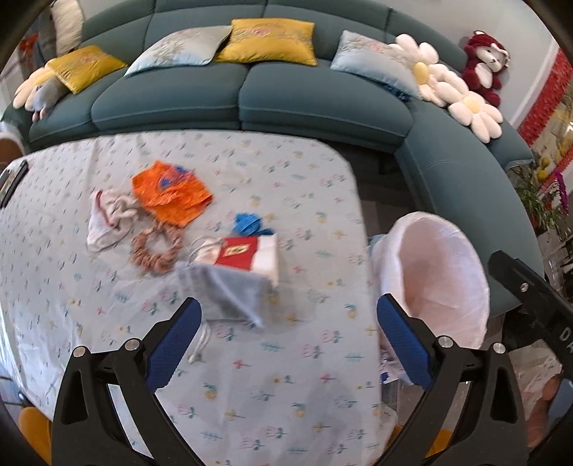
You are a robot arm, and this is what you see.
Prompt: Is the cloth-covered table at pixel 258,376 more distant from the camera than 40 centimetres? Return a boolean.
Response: False

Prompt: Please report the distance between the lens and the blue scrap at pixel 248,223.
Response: 26.4 centimetres.

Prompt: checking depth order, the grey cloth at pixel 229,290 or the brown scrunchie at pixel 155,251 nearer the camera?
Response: The grey cloth.

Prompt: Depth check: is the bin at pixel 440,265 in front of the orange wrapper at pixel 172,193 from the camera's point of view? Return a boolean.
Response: False

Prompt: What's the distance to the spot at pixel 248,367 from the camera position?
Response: 20.2 centimetres.

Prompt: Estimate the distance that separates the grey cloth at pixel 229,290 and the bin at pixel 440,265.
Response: 41.0 centimetres.

